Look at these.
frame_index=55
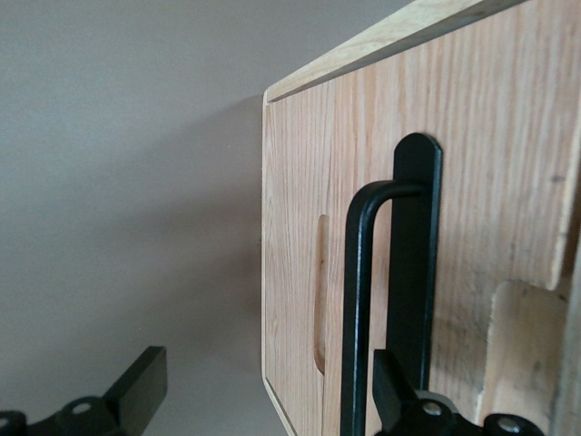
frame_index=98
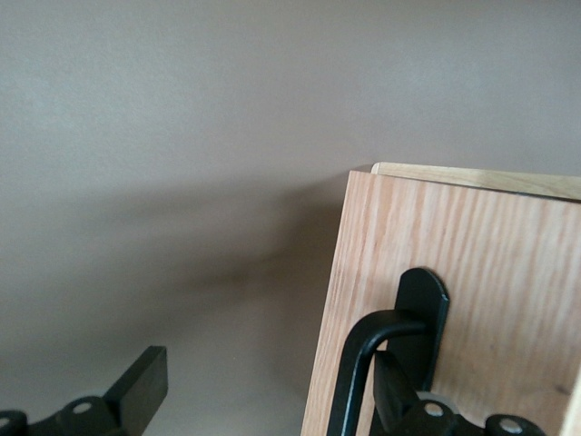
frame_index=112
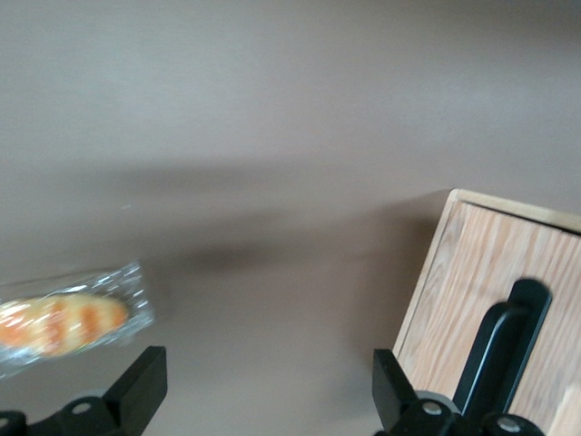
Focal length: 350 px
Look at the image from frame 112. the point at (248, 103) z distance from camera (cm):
40
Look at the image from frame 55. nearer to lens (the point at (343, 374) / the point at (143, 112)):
point at (343, 374)
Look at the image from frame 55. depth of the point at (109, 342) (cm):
35
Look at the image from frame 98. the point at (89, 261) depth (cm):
32
